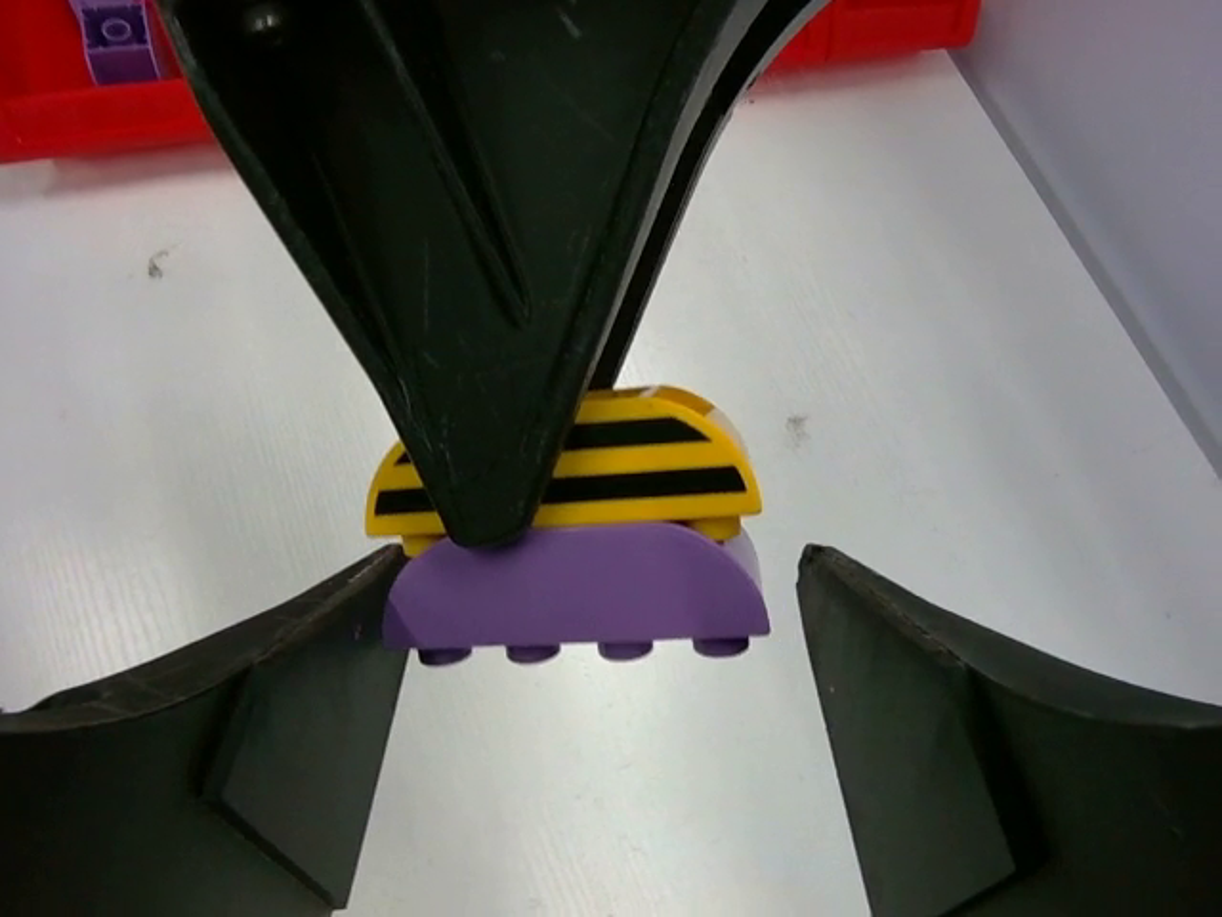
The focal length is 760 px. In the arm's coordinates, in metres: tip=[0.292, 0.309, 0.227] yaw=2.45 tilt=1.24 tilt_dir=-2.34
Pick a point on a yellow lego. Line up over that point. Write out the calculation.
Yellow lego: pixel (631, 459)
Spot straight below the gripper: (604, 560)
Gap right in the image ~ -0.004 m
Gap up in the image ~ 0.006 m
Image right, in the arm's axes = (cos(yaw), sin(yaw)) = (cos(2.45), sin(2.45)) = (-0.770, 0.638)
Image up, in the arm's axes = (-sin(yaw), cos(yaw)) = (-0.638, -0.770)
Move = gap right * image right + gap up * image up = -0.004 * (-0.770, 0.638) + 0.006 * (-0.638, -0.770) = (-0.001, -0.007) m
Goal = tip + move = (0.292, 0.309) + (-0.001, -0.007) = (0.291, 0.302) m
Distance to move = sqrt((-0.001)**2 + (-0.007)**2) = 0.007 m
Lined up before the move (within 0.02 m)? 0.007 < 0.02, so yes
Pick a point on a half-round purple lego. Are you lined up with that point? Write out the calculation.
Half-round purple lego: pixel (573, 589)
Spot straight below the gripper: (604, 560)
Gap right in the image ~ -0.010 m
Gap up in the image ~ -0.013 m
Image right, in the arm's axes = (cos(yaw), sin(yaw)) = (cos(2.45), sin(2.45)) = (-0.770, 0.638)
Image up, in the arm's axes = (-sin(yaw), cos(yaw)) = (-0.638, -0.770)
Move = gap right * image right + gap up * image up = -0.010 * (-0.770, 0.638) + (-0.013) * (-0.638, -0.770) = (0.016, 0.004) m
Goal = tip + move = (0.292, 0.309) + (0.016, 0.004) = (0.308, 0.313) m
Distance to move = sqrt(0.016**2 + 0.004**2) = 0.016 m
Lined up (within 0.02 m)? 0.016 < 0.02, so yes
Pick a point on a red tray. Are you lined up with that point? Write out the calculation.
Red tray: pixel (115, 115)
Spot straight below the gripper: (604, 560)
Gap right in the image ~ -0.217 m
Gap up in the image ~ 0.264 m
Image right, in the arm's axes = (cos(yaw), sin(yaw)) = (cos(2.45), sin(2.45)) = (-0.770, 0.638)
Image up, in the arm's axes = (-sin(yaw), cos(yaw)) = (-0.638, -0.770)
Move = gap right * image right + gap up * image up = -0.217 * (-0.770, 0.638) + 0.264 * (-0.638, -0.770) = (-0.001, -0.342) m
Goal = tip + move = (0.292, 0.309) + (-0.001, -0.342) = (0.291, -0.033) m
Distance to move = sqrt((-0.001)**2 + (-0.342)**2) = 0.342 m
Lined up (within 0.02 m)? 0.342 >= 0.02, so no
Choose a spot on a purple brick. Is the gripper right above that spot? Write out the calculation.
Purple brick: pixel (111, 35)
Spot straight below the gripper: (604, 560)
Gap right in the image ~ -0.228 m
Gap up in the image ~ 0.312 m
Image right, in the arm's axes = (cos(yaw), sin(yaw)) = (cos(2.45), sin(2.45)) = (-0.770, 0.638)
Image up, in the arm's axes = (-sin(yaw), cos(yaw)) = (-0.638, -0.770)
Move = gap right * image right + gap up * image up = -0.228 * (-0.770, 0.638) + 0.312 * (-0.638, -0.770) = (-0.023, -0.386) m
Goal = tip + move = (0.292, 0.309) + (-0.023, -0.386) = (0.269, -0.077) m
Distance to move = sqrt((-0.023)**2 + (-0.386)**2) = 0.387 m
Lined up (within 0.02 m)? 0.387 >= 0.02, so no
